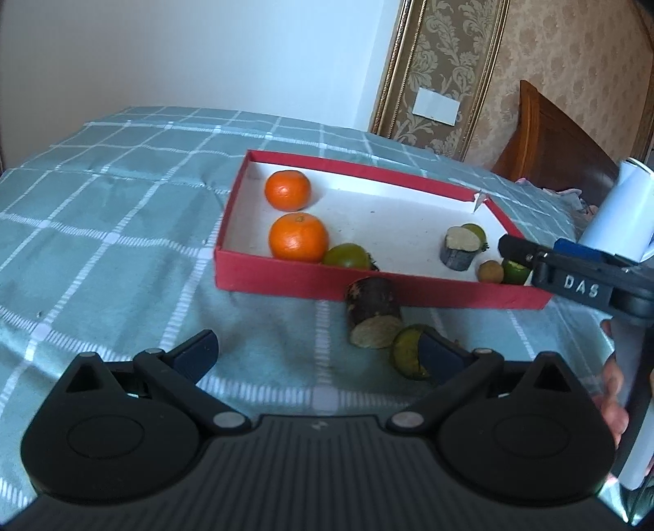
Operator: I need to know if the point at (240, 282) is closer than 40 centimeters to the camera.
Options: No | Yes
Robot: Yes
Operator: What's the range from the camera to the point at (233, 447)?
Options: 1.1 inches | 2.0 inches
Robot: 2.0 inches
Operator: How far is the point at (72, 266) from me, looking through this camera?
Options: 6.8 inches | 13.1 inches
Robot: 6.8 inches
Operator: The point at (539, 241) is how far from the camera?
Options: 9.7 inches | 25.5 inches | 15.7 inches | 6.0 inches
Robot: 15.7 inches
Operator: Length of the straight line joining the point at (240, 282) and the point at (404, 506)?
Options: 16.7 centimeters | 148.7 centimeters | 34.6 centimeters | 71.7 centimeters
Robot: 16.7 centimeters
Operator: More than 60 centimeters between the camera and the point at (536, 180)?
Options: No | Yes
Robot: Yes
